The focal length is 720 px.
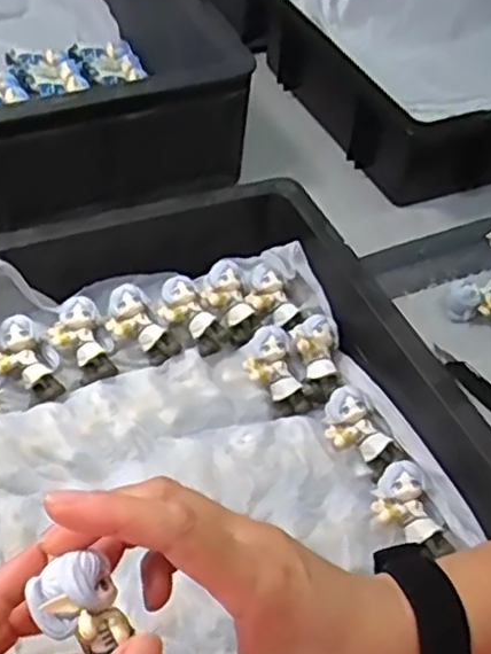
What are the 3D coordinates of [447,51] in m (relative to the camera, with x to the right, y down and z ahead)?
(0.215, -0.290, 0.805)

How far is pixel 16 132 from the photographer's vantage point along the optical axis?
55.7 cm

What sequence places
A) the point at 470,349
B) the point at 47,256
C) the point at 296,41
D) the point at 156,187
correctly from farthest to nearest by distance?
the point at 296,41 > the point at 156,187 > the point at 470,349 > the point at 47,256

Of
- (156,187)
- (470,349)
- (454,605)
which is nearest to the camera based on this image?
(454,605)

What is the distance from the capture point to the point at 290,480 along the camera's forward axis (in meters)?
0.45

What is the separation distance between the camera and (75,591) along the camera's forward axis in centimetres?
24.1

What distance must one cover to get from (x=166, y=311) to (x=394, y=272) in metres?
0.23

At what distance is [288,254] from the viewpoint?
53.7 cm

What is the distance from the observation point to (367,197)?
0.69 metres

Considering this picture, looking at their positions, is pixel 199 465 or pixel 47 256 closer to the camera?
pixel 199 465

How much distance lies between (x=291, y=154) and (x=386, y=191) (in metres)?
0.11

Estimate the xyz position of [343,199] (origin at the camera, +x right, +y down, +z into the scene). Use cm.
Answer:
(9.2, -11.8, 69.5)

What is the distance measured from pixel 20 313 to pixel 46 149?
151 mm

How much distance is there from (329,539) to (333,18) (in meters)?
0.58

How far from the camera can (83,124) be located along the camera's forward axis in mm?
579

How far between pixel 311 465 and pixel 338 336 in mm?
102

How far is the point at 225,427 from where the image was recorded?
47.7 cm

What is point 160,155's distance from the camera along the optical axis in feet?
2.10

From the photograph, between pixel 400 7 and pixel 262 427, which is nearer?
pixel 262 427

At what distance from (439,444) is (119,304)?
236 mm

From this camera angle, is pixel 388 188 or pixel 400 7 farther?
pixel 400 7

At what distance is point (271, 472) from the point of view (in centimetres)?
44.8

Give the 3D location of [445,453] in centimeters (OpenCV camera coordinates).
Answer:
(12.2, 7.9, 43.6)
